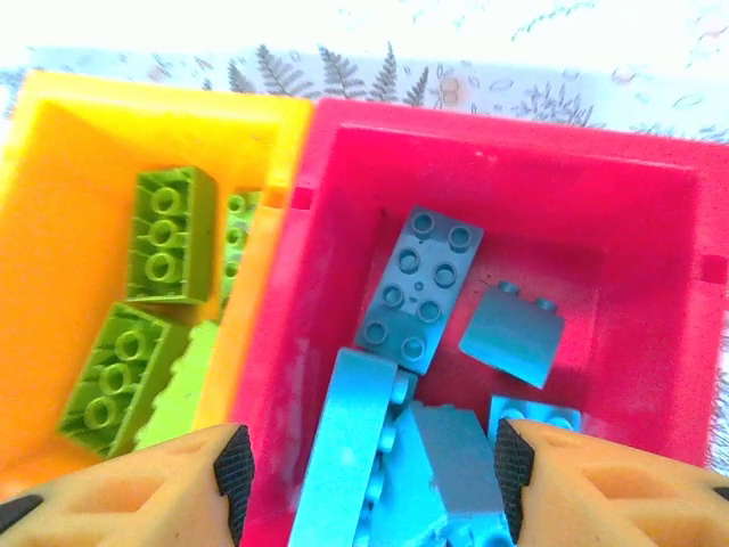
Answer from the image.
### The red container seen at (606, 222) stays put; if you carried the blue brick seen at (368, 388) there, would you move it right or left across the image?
right

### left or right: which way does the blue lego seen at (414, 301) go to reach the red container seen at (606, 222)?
right

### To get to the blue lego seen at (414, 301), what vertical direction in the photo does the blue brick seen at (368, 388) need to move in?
up

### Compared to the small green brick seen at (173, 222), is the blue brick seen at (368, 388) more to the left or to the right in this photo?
right

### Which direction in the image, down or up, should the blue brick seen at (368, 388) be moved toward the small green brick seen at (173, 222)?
up

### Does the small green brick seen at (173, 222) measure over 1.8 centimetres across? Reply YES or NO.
YES

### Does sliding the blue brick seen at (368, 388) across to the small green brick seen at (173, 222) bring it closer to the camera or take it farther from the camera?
farther

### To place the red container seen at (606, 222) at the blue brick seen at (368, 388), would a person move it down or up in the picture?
down

